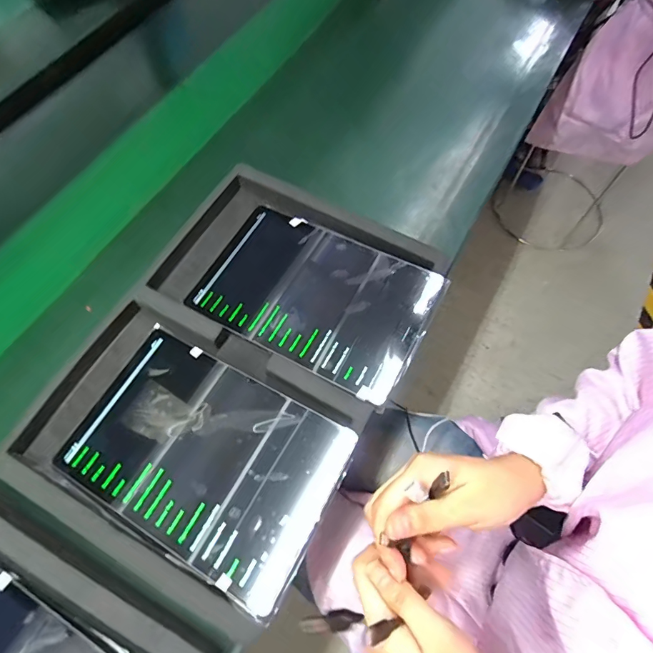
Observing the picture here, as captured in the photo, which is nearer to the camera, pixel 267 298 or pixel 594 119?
pixel 267 298

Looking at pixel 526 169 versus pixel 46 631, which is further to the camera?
pixel 526 169

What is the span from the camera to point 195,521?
376 mm

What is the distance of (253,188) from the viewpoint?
53.5 cm

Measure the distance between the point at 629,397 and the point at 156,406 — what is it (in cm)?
45.6

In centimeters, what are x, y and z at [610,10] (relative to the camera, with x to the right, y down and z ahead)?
(64.3, -71.6, 94.2)

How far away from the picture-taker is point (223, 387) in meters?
0.43

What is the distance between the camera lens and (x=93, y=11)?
93.4cm

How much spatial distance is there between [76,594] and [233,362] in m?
0.24

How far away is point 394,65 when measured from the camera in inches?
34.70

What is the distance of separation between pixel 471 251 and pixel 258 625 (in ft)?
4.22

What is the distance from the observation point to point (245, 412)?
0.41 m

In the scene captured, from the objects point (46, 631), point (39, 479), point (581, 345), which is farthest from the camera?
point (581, 345)

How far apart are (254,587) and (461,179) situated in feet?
1.82

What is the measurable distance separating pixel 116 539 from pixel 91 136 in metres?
1.19

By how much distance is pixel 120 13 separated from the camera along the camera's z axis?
967 mm

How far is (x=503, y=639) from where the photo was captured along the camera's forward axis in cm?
35.8

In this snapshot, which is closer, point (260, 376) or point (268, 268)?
point (260, 376)

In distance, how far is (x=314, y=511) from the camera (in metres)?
0.37

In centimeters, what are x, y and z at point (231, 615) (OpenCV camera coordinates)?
(-7.9, 23.8, 34.2)

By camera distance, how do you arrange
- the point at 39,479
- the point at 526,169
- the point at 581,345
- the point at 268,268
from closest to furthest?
the point at 39,479 < the point at 268,268 < the point at 581,345 < the point at 526,169

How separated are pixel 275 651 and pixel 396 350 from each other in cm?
95.9

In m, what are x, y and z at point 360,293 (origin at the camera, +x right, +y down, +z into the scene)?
(0.038, -0.037, 0.470)
